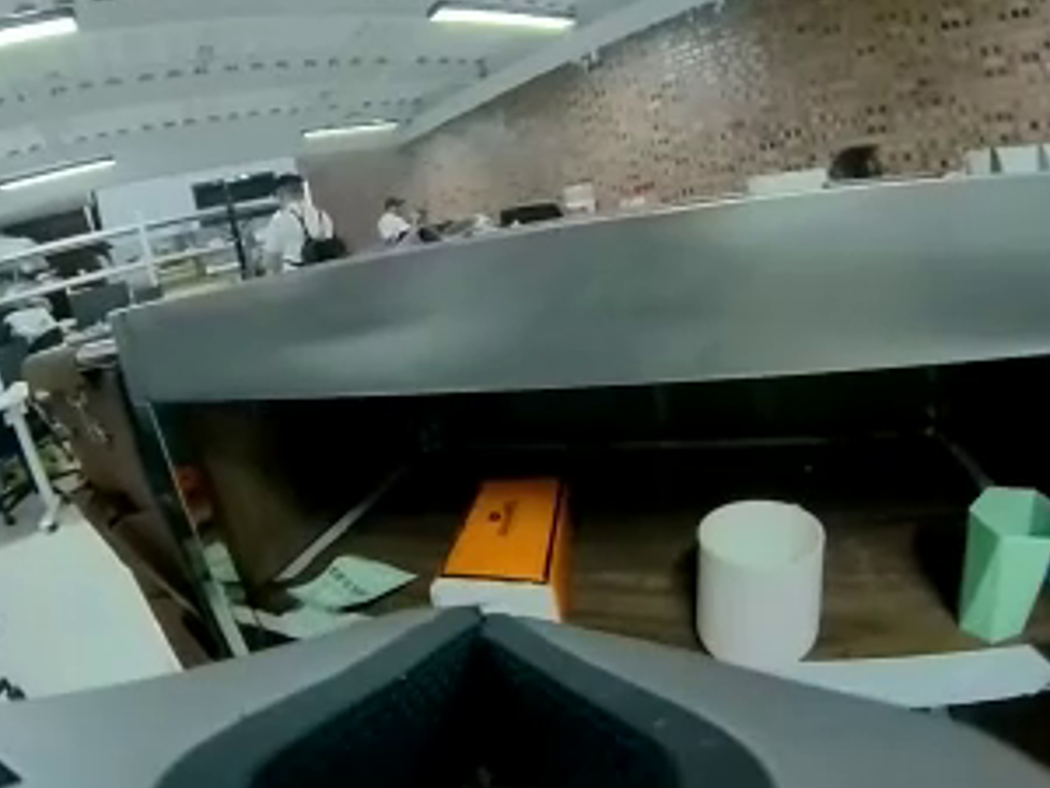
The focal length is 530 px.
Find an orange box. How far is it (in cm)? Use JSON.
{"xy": [509, 558], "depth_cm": 37.1}
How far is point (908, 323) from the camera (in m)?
0.19
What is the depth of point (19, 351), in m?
2.66
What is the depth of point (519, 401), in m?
0.76
